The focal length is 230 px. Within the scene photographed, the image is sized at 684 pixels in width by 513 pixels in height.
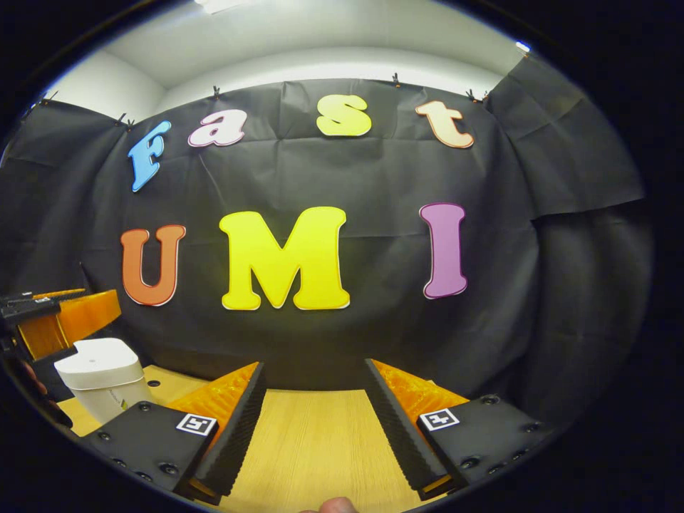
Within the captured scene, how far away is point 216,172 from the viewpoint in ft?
1.937

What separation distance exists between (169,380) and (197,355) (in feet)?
0.657

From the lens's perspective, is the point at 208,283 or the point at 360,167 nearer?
the point at 208,283

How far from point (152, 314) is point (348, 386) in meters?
0.686

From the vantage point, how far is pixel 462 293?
60.9cm

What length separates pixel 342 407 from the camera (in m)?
0.540

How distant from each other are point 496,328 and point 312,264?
0.675 metres

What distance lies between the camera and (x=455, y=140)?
702 millimetres

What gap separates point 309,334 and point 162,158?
864mm

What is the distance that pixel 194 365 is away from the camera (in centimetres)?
55.7

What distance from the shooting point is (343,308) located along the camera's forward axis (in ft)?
1.890

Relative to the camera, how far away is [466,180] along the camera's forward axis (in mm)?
660

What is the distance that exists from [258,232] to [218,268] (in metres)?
0.161

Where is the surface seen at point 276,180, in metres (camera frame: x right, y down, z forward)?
(-0.184, -0.251, 0.607)

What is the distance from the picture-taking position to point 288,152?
0.632 metres

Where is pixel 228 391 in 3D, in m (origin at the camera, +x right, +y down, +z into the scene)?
(-0.060, 0.085, 0.093)

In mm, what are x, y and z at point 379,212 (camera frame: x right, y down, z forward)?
(104, -135, 608)

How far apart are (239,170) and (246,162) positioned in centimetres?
3.8

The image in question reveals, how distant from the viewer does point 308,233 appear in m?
0.579
